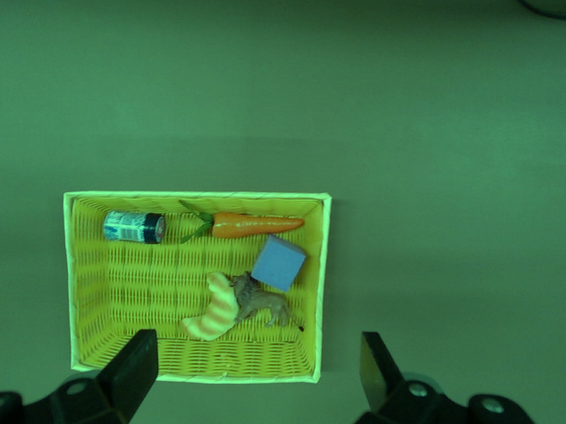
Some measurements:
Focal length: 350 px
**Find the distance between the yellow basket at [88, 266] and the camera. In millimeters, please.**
543 mm.

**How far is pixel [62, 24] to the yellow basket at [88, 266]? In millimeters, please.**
382 mm.

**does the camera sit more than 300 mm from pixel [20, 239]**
Yes.

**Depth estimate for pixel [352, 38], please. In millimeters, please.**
541 mm.

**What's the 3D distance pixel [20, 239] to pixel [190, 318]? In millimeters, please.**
316 mm.

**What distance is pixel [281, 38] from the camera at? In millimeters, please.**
542 mm.

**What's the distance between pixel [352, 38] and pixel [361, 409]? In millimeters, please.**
620 mm.

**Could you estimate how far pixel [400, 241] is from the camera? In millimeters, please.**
569 mm.

